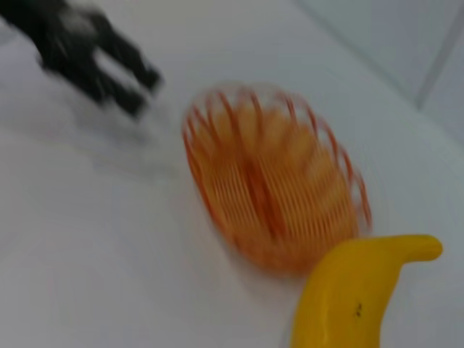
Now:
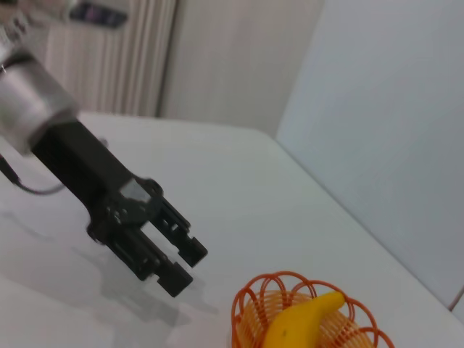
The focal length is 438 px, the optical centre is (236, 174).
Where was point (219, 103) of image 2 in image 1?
out of view
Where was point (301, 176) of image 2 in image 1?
[283, 18]
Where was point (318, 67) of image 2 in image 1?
out of view
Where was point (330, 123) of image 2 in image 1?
out of view
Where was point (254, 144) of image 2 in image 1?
out of view
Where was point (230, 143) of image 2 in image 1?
out of view
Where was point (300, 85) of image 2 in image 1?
out of view
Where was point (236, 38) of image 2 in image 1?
out of view
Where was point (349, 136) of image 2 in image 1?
out of view
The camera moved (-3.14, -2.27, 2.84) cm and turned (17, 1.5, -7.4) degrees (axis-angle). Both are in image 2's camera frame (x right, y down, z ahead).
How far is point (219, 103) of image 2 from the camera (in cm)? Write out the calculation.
Same point in image 1: out of view, so can't triangulate
Estimated depth: about 140.8 cm
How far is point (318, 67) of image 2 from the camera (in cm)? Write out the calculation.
Same point in image 1: out of view, so can't triangulate
Estimated depth: about 65.9 cm
